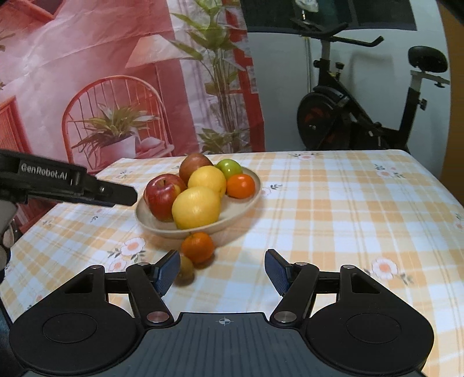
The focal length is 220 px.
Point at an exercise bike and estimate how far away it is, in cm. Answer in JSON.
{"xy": [362, 116], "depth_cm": 75.9}
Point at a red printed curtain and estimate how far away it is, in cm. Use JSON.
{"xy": [116, 87], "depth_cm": 63.1}
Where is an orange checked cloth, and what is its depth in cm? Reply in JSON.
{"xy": [333, 217], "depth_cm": 24.8}
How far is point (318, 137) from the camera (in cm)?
126.2
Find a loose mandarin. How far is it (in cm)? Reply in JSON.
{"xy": [198, 246], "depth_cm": 22.4}
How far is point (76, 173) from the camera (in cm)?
11.9
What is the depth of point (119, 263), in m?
0.26
